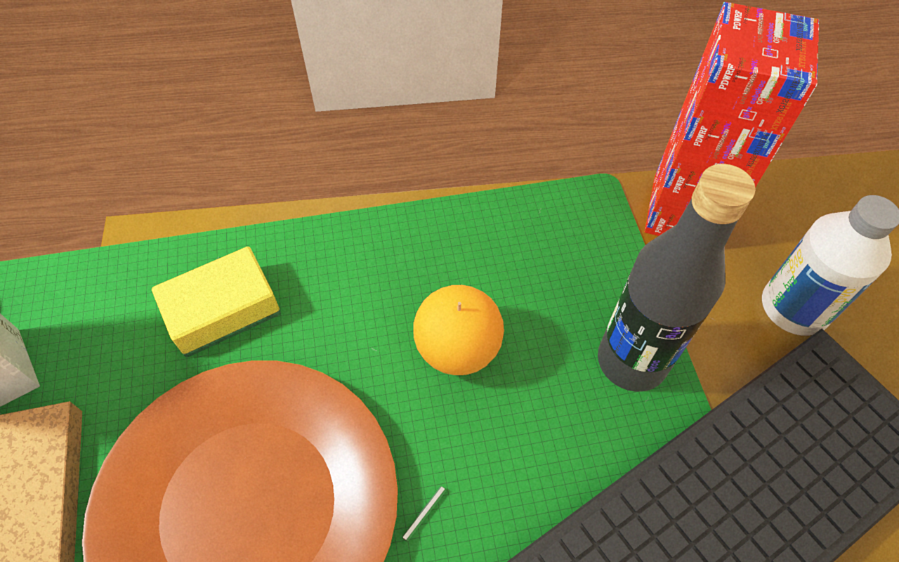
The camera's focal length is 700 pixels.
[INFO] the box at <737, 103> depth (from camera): 50.6 centimetres
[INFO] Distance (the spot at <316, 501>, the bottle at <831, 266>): 42.5 centimetres
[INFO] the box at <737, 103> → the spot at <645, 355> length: 19.5 centimetres
